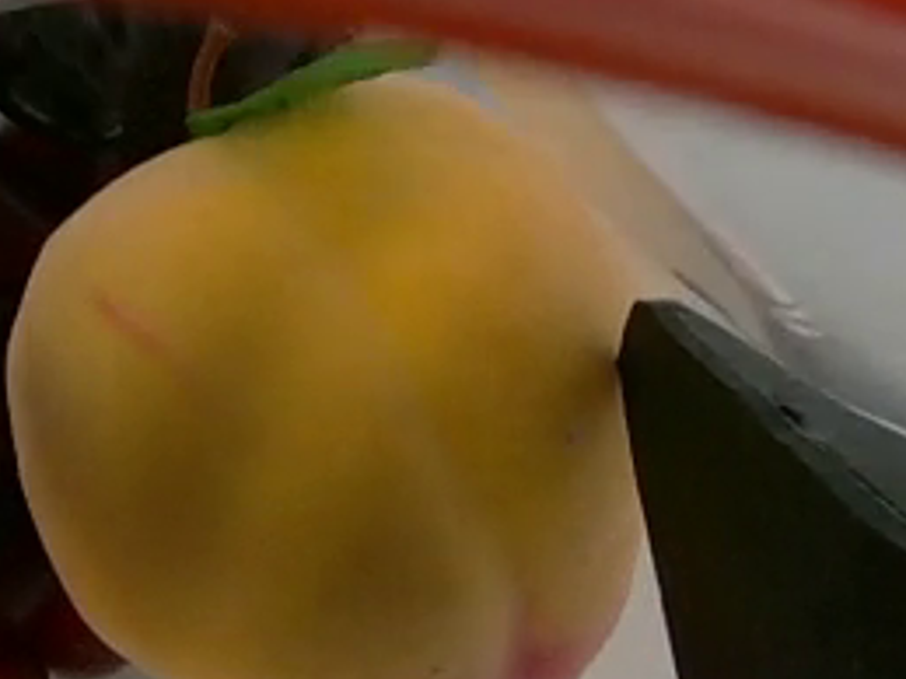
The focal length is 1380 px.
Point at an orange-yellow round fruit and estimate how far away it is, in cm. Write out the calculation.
Pixel: (327, 418)
Endpoints: (17, 439), (621, 415)
Apparent span = sqrt((621 - 17)**2 + (439 - 415)**2) = 604 px
Actual span ~ 6.6 cm
Depth = focal length * actual span / apparent span = 1380 * 6.6 / 604 = 15.1 cm
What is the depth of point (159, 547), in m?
0.141
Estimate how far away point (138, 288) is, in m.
0.144
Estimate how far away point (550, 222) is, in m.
0.153
